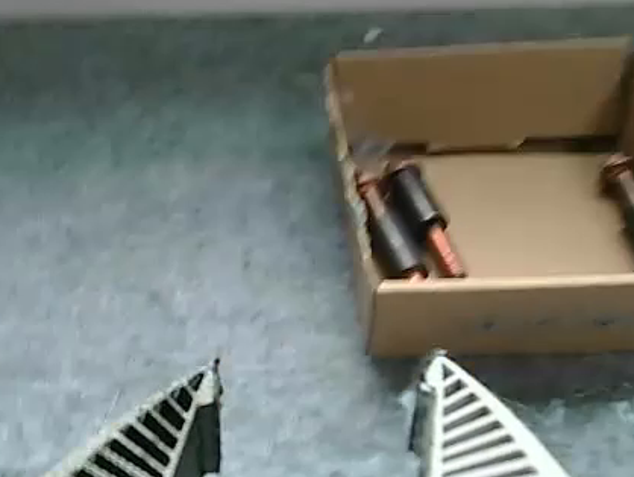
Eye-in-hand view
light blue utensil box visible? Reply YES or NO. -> NO
How far from the camera would you say the box at (560,324) is? Reply in plain English. -> Close to 0.28 m.
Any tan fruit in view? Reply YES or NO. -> NO
